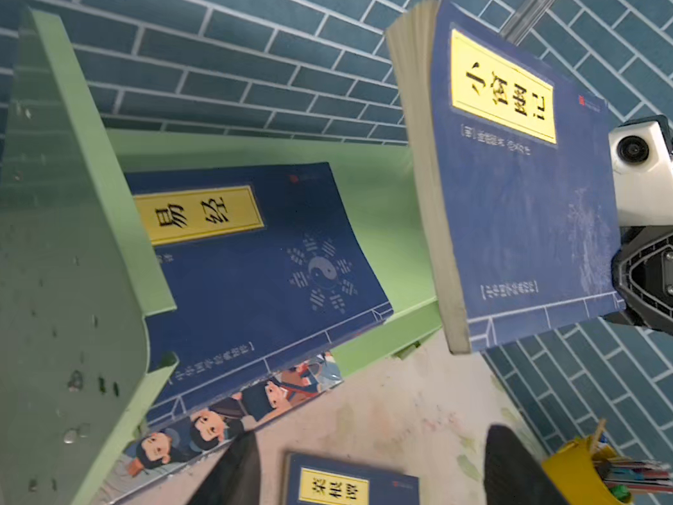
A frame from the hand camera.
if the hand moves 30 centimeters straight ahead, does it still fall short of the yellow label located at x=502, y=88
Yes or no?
no
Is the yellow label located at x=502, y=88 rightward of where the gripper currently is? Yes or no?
yes
